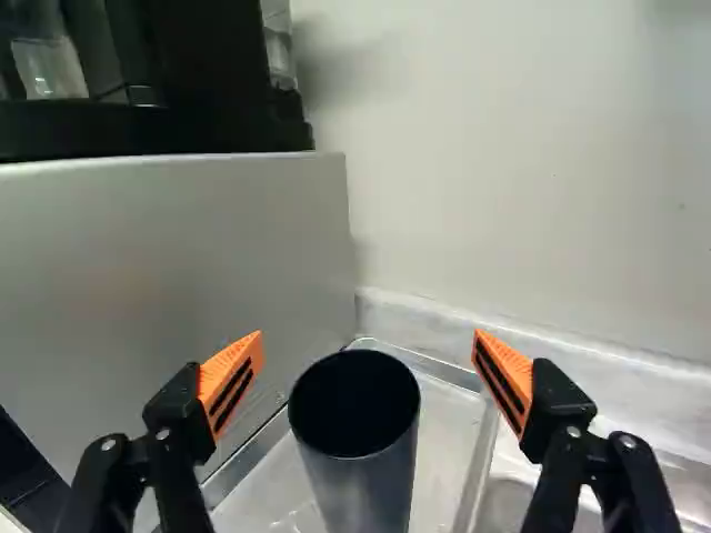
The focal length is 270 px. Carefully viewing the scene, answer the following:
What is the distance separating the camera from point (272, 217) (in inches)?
10.50

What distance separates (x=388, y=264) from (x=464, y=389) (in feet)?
0.727

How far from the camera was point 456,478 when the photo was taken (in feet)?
0.896

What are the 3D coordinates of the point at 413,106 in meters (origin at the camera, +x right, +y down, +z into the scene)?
(0.062, -0.224, 0.344)

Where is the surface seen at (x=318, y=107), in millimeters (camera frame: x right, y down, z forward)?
(-75, -267, 414)

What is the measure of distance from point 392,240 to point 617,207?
27.3cm

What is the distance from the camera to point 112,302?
0.564 ft

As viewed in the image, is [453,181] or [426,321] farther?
[426,321]

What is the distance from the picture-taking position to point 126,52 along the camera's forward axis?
179 millimetres

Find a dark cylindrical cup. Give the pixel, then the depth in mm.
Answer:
(361, 472), 143 mm

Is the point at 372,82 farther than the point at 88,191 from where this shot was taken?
Yes

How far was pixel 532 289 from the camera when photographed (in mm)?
350

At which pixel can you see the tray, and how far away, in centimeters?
(443, 460), 29.3 centimeters

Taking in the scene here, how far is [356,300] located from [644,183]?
399 millimetres

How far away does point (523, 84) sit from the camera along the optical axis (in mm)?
280

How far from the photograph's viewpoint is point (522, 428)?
12.0 centimetres

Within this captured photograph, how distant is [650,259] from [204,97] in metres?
0.465

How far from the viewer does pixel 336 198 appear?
1.133 ft

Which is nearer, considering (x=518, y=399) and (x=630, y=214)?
(x=518, y=399)
